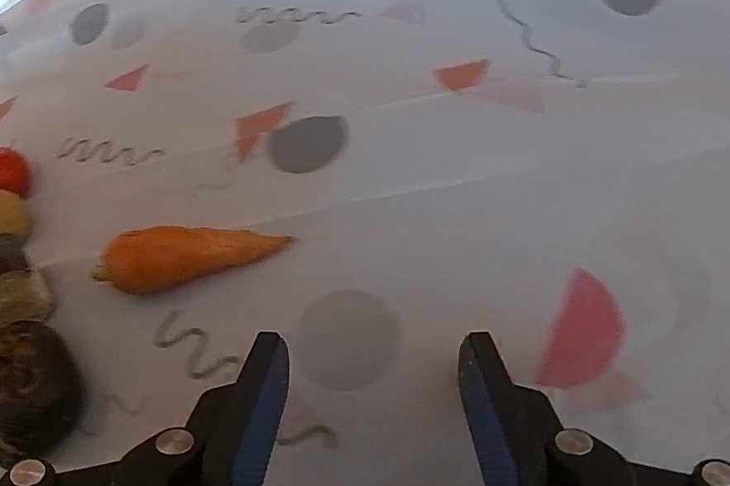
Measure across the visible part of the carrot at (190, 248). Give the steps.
Actual size ≈ 1.6 cm
Opposite edges: (187, 227), (196, 277)
Size in the image = √((196 − 187)² + (277 − 227)²) = 51 px
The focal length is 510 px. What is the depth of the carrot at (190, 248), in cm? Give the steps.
Depth = focal length × actual size ÷ size in the image = 510 × 1.6 ÷ 51 = 16.0 cm
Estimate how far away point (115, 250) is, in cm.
14.8
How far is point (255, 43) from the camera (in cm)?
23.9
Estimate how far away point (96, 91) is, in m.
0.237
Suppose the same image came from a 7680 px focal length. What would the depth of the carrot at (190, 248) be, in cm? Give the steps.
Depth = focal length × actual size ÷ size in the image = 7680 × 1.6 ÷ 51 = 240.9 cm
